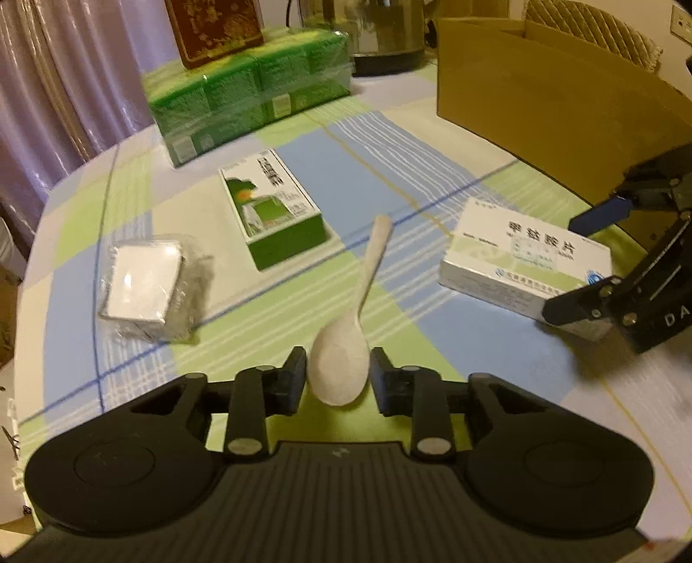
<question>Is the pale off-white plastic spoon @ (346,359) nearer to the point the photo was taken from than the spot at (426,44)? (yes/no)</question>
<answer>Yes.</answer>
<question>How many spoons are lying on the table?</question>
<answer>Just one.</answer>
<question>Tell me the distance between the spot at (426,44) and the spot at (147,161).</question>
<answer>54.2 cm</answer>
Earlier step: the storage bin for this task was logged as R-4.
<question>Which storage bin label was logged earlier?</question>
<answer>The storage bin was logged as R-4.</answer>
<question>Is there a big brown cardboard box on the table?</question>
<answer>Yes, there is one at the upper right.</answer>
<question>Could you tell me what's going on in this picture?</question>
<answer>A black gripper is positioned around a pale spoon on a checked tablecloth, with small boxes and packages nearby and another black gripper by a white box at the right.</answer>
